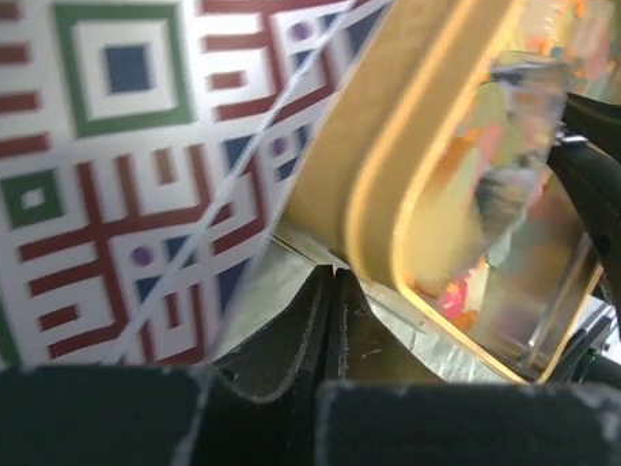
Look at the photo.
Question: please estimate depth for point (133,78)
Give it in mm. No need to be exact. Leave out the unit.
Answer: 108

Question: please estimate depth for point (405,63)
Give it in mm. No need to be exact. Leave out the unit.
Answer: 116

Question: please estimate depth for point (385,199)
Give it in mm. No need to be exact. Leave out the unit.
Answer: 115

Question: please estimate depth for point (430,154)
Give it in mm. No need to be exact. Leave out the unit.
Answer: 111

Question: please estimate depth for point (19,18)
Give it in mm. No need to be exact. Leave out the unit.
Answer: 92

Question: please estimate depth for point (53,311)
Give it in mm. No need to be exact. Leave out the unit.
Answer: 114

